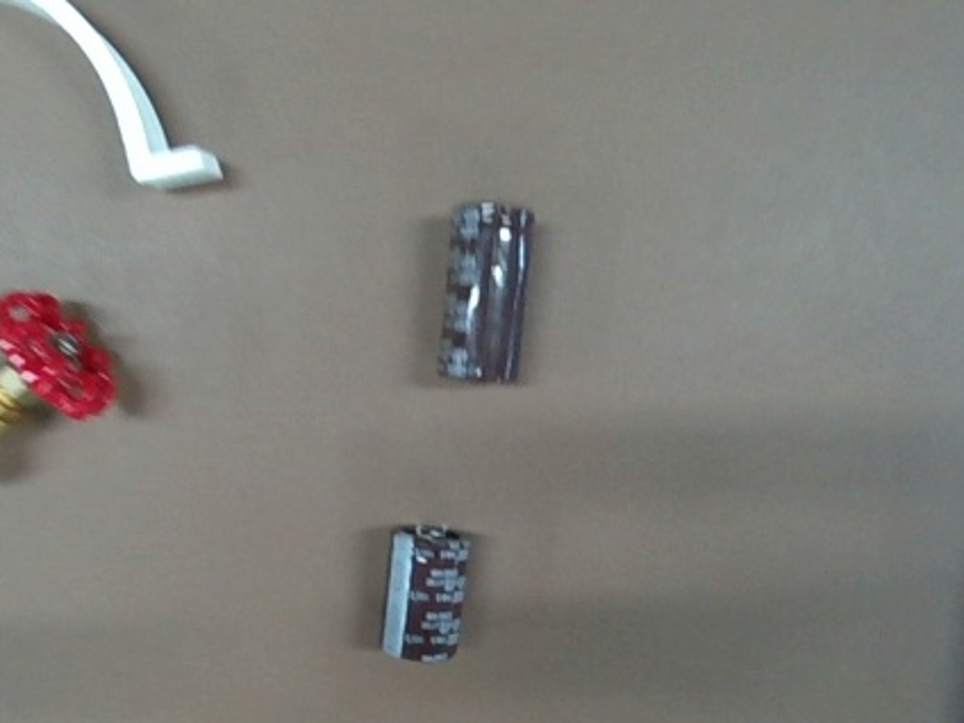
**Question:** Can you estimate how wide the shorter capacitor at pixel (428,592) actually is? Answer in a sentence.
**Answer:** The shorter capacitor at pixel (428,592) is roughly 3 cm across.

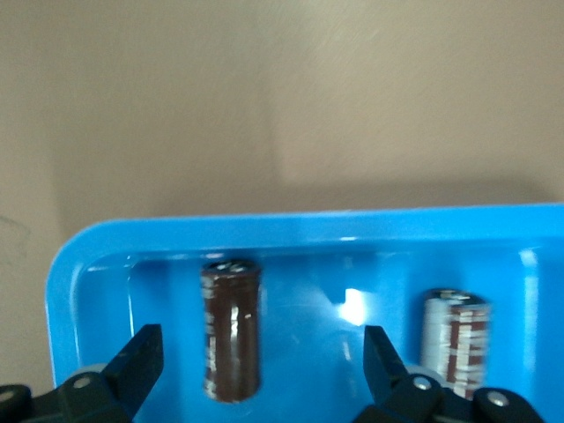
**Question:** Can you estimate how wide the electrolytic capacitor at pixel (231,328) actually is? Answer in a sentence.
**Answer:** The electrolytic capacitor at pixel (231,328) is roughly 2 cm across.

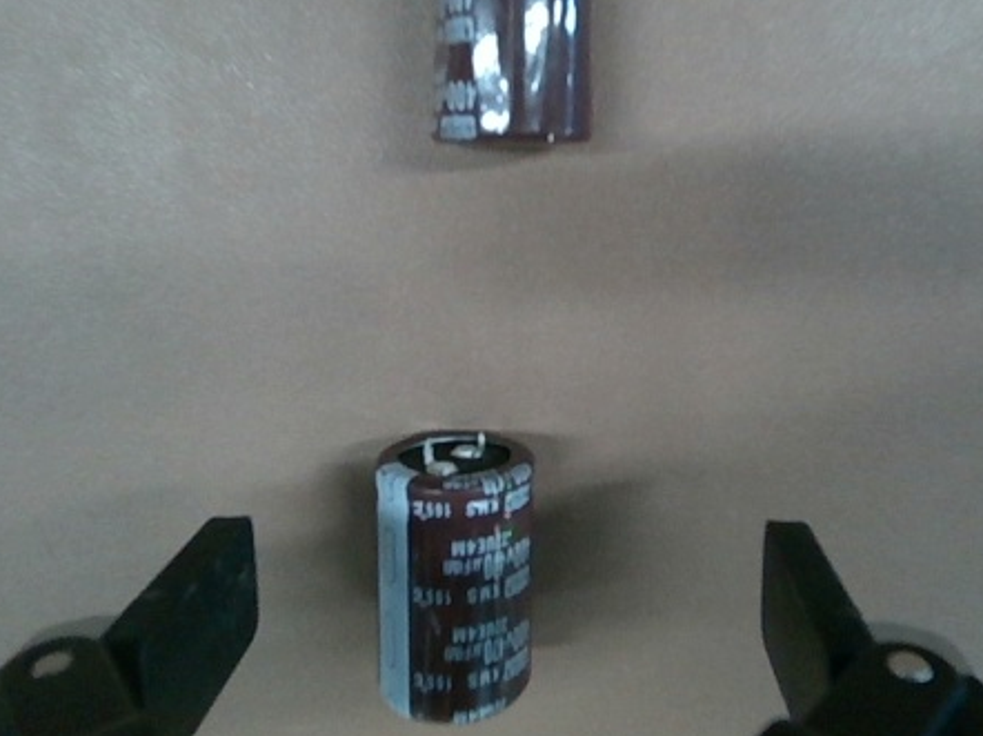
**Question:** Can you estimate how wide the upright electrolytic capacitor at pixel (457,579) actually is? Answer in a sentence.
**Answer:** The upright electrolytic capacitor at pixel (457,579) is roughly 3 cm across.

